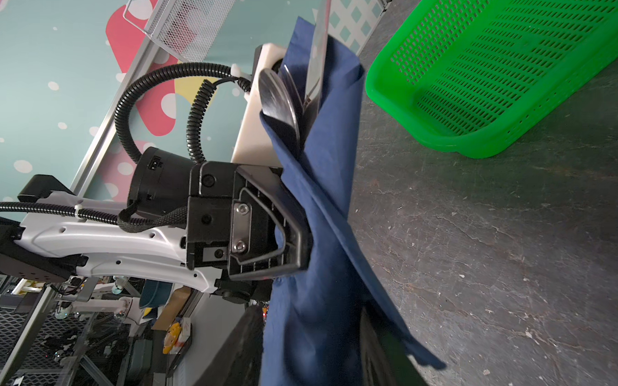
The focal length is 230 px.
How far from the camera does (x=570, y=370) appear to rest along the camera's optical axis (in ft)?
0.659

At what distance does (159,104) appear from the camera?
0.562m

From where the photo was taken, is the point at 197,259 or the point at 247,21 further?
the point at 247,21

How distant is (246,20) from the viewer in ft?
1.878

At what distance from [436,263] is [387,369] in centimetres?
29.0

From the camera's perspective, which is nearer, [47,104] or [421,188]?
[421,188]

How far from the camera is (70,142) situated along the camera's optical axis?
0.520 m

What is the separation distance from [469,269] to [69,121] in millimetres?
786

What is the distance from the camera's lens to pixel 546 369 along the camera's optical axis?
0.210m

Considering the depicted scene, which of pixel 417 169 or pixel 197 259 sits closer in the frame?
pixel 197 259

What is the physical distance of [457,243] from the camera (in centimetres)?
29.8

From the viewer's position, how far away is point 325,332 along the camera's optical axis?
8.3 centimetres

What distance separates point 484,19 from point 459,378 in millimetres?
487

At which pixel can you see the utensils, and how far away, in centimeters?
(286, 97), 11.0 centimeters

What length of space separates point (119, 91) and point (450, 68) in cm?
66.6

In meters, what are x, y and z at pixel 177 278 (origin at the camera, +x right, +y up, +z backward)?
(-0.215, -0.130, -0.384)

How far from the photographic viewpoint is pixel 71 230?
0.265m

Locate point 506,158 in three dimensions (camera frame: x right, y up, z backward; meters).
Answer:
(0.251, 0.042, -0.292)
